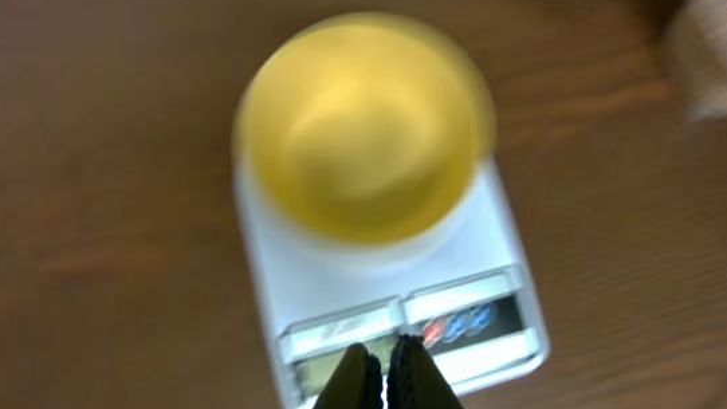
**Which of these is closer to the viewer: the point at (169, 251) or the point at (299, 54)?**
the point at (299, 54)

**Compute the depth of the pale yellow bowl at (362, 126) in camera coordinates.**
25.5 centimetres

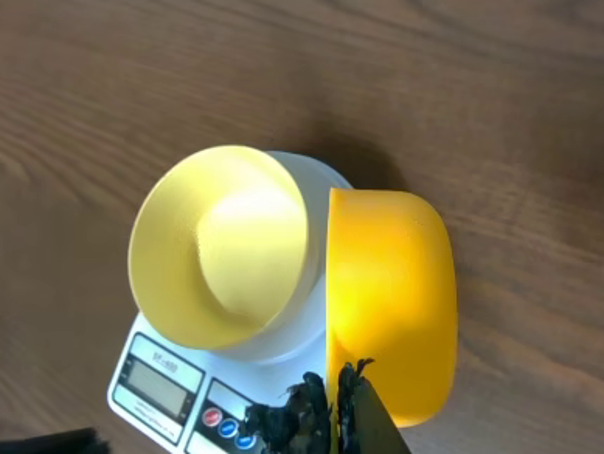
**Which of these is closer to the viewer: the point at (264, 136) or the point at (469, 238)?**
the point at (469, 238)

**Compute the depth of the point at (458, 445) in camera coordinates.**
28.9 centimetres

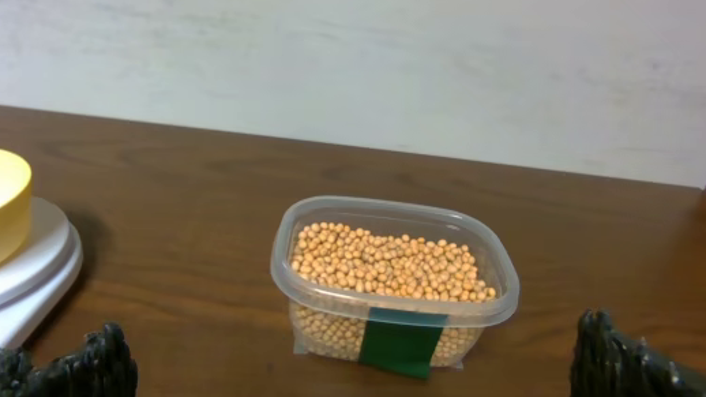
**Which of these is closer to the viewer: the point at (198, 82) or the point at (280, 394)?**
the point at (280, 394)

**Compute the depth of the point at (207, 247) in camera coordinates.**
38.6 centimetres

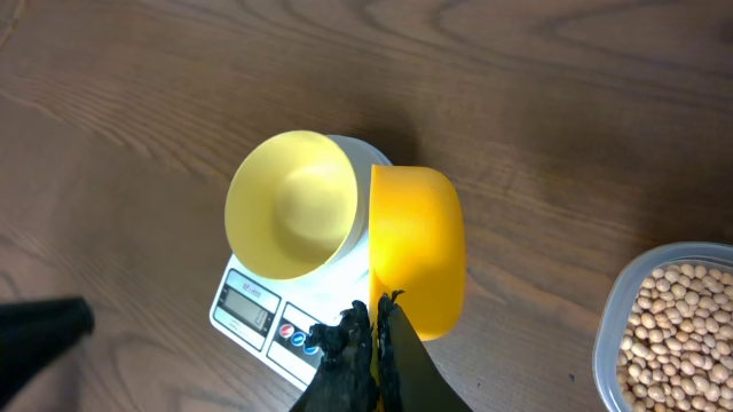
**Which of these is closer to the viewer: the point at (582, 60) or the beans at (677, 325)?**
the beans at (677, 325)

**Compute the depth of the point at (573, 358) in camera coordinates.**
26.9 centimetres

